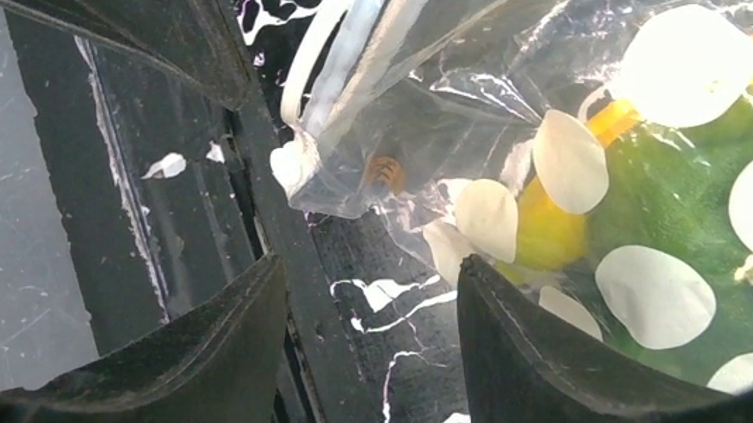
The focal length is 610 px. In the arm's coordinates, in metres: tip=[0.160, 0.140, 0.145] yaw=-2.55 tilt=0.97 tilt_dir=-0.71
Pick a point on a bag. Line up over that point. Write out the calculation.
Bag: pixel (636, 58)
Spot straight below the gripper: (477, 242)
Error right in the image ≈ 0.062 m
Error up in the image ≈ 0.050 m
Image right, in the arm's axes = (cos(yaw), sin(yaw)) = (cos(-2.55), sin(-2.55)) = (-0.830, -0.558)
Image up, in the arm's axes = (-sin(yaw), cos(yaw)) = (0.558, -0.830)
Move = error right · image right + error up · image up = 0.062 · (-0.830, -0.558) + 0.050 · (0.558, -0.830) = (-0.024, -0.076) m
New position = tip + move = (0.160, 0.140) + (-0.024, -0.076) = (0.136, 0.064) m
Distance to move = √((-0.024)² + (-0.076)²) = 0.080 m
Lined up before the move (within 0.02 m)? 0.080 ≥ 0.02, so no
